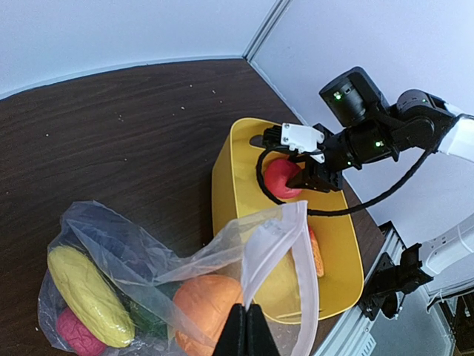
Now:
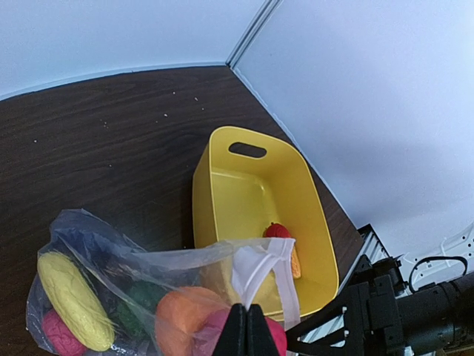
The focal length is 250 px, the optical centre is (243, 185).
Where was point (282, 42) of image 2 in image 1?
[300, 34]
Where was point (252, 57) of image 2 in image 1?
[270, 50]
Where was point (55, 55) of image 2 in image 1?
[67, 48]
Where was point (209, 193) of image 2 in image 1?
[230, 187]
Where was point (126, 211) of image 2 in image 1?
[142, 207]
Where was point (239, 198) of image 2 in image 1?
[260, 193]
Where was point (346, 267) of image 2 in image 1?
[368, 264]
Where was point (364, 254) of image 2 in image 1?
[385, 251]
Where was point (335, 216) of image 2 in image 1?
[357, 212]
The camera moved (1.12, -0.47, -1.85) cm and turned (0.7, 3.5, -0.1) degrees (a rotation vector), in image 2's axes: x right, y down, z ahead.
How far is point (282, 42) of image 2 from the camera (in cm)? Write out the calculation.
In image 1: (300, 34)
Lens distortion: too large to triangulate
Estimated depth ~ 66.7 cm
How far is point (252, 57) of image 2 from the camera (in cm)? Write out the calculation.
In image 1: (270, 50)
Lens distortion: too large to triangulate
Estimated depth ~ 74.8 cm
